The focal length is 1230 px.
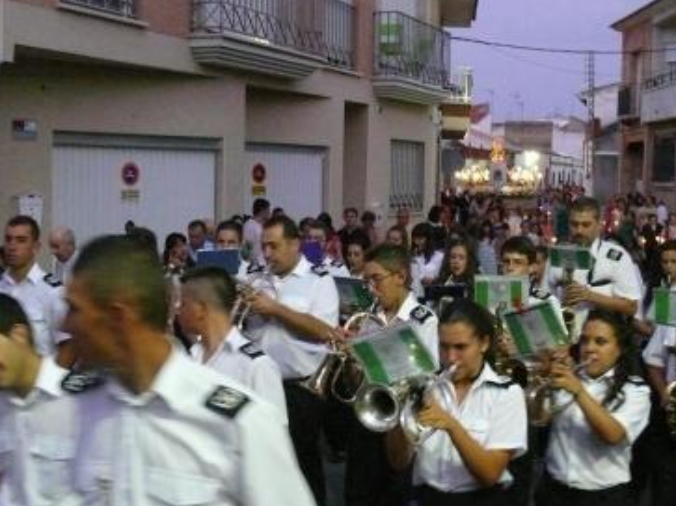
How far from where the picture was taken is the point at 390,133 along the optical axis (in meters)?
22.0

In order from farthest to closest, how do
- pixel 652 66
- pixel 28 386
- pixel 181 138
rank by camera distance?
pixel 652 66, pixel 181 138, pixel 28 386

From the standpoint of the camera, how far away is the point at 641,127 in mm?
41859

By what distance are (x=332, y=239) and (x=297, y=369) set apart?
7.32m

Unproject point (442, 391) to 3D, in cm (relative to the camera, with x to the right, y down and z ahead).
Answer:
(39, 52, 459)

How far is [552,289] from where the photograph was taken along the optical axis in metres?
8.47

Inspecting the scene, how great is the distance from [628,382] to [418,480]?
119 centimetres

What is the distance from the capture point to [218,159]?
1596 cm

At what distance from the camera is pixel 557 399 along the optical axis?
17.1 ft

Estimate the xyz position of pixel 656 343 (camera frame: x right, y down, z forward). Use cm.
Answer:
(177, 50, 683)

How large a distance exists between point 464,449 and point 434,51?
63.7 feet

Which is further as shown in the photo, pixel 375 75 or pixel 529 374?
pixel 375 75

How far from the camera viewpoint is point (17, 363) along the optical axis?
12.9 ft

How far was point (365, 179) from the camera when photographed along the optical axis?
2109cm

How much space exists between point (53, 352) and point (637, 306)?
3.87m

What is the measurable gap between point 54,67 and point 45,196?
53.9 inches

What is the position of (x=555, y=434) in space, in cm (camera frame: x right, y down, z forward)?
(92, 77, 518)

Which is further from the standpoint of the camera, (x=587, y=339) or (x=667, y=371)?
(x=667, y=371)

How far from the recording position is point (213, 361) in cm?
508

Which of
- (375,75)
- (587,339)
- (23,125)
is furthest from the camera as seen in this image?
(375,75)

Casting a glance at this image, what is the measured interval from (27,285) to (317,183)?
1261 centimetres

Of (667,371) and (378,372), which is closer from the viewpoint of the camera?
(378,372)

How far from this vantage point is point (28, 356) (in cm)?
399
